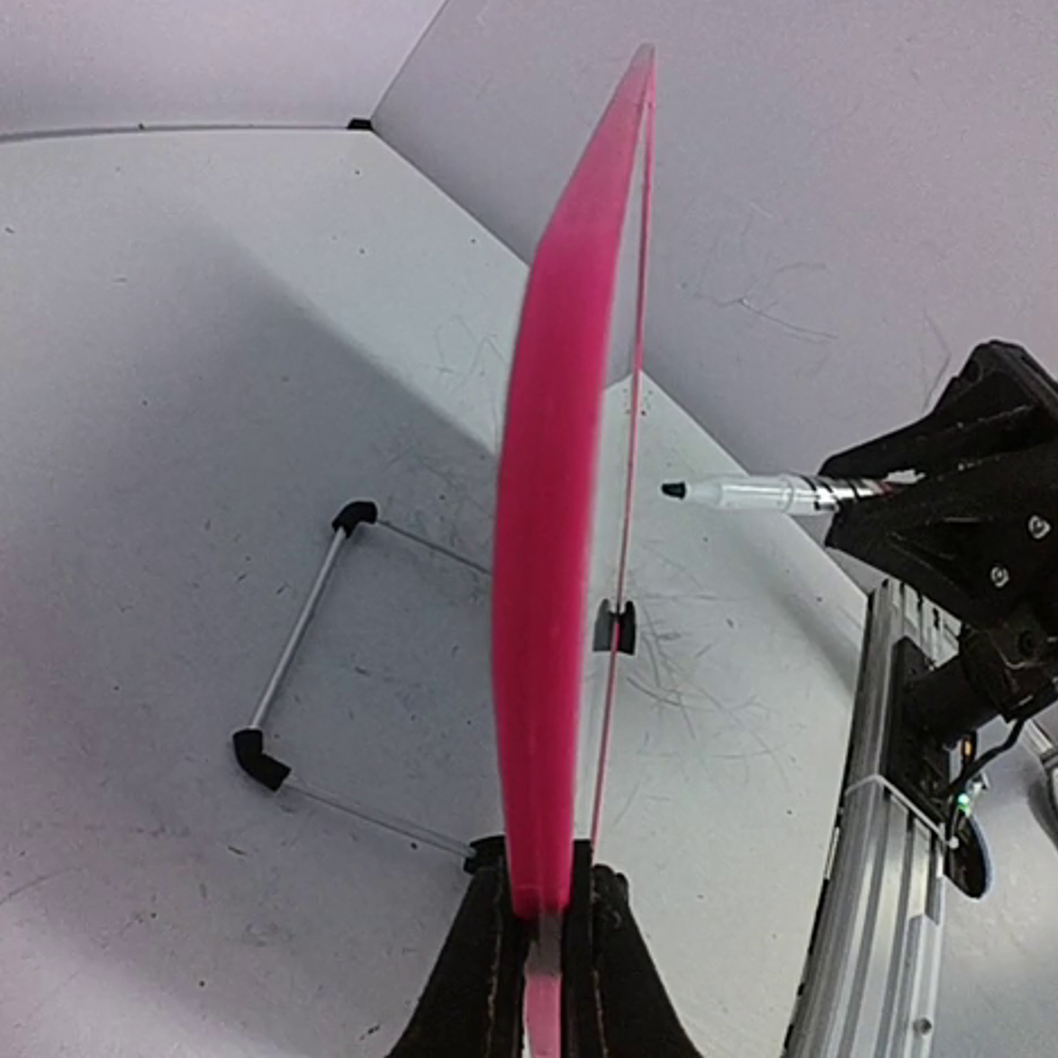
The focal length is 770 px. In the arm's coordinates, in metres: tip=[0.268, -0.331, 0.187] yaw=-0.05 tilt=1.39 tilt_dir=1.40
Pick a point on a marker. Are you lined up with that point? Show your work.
Marker: pixel (792, 493)
Going straight down, the gripper lands at: (223, 1044)
Offset right in the image ≈ 0.058 m
Offset up in the image ≈ 0.105 m
Image right, in the arm's axes = (cos(yaw), sin(yaw)) = (cos(-0.05), sin(-0.05)) = (0.999, -0.050)
Image up, in the arm's axes = (-sin(yaw), cos(yaw)) = (0.050, 0.999)
Move = offset right * image right + offset up * image up = 0.058 * (0.999, -0.050) + 0.105 * (0.050, 0.999) = (0.063, 0.102) m
Target = tip + move = (0.268, -0.331) + (0.063, 0.102) = (0.331, -0.229) m
Length of the move = sqrt(0.063^2 + 0.102^2) = 0.120 m
Lined up (within 0.02 m)? 0.120 >= 0.02, so no
